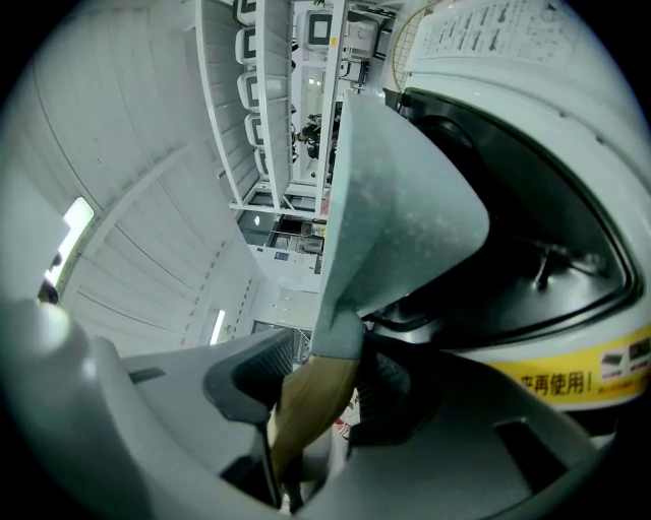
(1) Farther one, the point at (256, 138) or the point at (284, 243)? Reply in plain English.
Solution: Looking at the point at (256, 138) and the point at (284, 243), the one further back is the point at (284, 243).
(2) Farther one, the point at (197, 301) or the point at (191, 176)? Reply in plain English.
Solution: Looking at the point at (197, 301) and the point at (191, 176), the one further back is the point at (197, 301).
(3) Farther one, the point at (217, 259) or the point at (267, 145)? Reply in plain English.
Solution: Looking at the point at (217, 259) and the point at (267, 145), the one further back is the point at (217, 259).
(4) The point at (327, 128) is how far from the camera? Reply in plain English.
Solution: The point at (327, 128) is at a depth of 0.84 metres.
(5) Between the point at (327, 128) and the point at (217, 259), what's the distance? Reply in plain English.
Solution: The real-world distance between the point at (327, 128) and the point at (217, 259) is approximately 2.93 metres.
